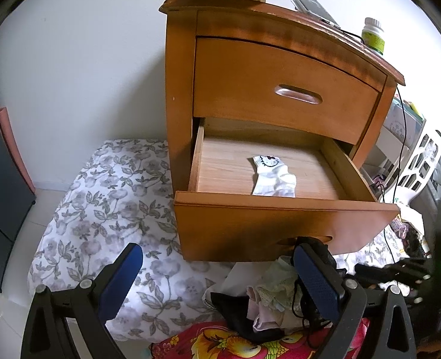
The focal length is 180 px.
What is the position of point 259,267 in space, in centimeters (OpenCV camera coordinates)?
(9.1, 20.0, 38.0)

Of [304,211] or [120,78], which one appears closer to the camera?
[304,211]

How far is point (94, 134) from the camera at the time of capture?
727 mm

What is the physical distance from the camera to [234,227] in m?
0.209

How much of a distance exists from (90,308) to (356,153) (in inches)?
19.76

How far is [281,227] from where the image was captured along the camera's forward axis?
21.2cm

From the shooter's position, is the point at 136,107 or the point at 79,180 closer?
the point at 79,180

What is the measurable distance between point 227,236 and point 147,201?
355mm

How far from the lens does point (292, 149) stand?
0.468 metres

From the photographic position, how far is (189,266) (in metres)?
0.380

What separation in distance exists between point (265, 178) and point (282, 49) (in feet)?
0.795

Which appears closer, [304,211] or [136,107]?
[304,211]

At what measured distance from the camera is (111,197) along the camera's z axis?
496mm

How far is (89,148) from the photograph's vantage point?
775 mm

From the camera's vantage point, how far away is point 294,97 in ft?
0.951

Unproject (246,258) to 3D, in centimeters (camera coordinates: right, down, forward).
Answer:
(4.2, 12.5, 27.1)

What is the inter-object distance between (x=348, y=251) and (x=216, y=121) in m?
0.428
